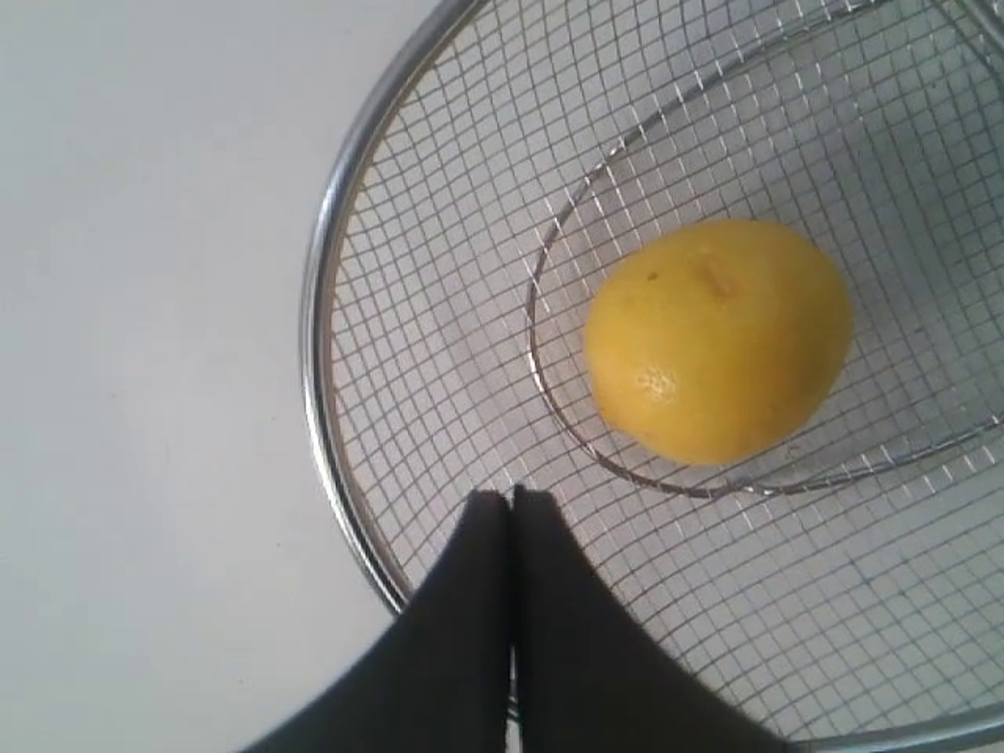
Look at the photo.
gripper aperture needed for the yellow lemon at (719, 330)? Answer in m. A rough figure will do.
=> 0.06
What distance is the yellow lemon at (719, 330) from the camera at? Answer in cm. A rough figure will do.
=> 16
